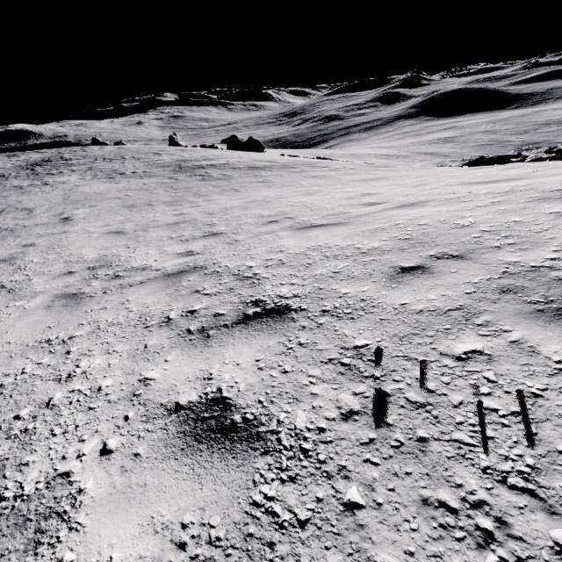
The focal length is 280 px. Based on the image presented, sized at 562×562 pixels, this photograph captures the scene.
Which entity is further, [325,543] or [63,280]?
[63,280]

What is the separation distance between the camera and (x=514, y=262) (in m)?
2.24

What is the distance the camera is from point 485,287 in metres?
2.03

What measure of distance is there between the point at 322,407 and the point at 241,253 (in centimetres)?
319

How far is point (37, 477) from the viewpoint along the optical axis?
4.92ft

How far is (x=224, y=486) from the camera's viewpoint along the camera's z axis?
4.01 ft

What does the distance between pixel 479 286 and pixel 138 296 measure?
12.3 feet

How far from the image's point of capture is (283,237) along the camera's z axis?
15.8 ft

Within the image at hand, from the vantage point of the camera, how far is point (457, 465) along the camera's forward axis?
1.08 m

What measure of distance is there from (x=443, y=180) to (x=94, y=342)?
8256mm

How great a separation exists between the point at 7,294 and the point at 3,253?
151 inches

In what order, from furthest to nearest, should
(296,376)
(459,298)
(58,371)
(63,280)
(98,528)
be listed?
(63,280), (58,371), (459,298), (296,376), (98,528)

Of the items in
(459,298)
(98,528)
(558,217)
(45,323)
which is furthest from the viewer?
(45,323)

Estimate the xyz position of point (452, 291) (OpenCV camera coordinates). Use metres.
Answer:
(1.28, 0.08, 2.09)

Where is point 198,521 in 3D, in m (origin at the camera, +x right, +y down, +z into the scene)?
(-0.33, 0.96, 1.12)

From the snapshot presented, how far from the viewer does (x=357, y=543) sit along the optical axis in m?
0.95

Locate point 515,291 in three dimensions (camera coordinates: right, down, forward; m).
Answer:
(1.59, 0.07, 1.91)

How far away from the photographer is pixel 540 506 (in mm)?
917

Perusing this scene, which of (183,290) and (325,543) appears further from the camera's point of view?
(183,290)

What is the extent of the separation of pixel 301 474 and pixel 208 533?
409 millimetres

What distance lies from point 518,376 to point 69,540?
82.9 inches

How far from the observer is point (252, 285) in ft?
10.2

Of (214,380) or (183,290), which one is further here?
(183,290)
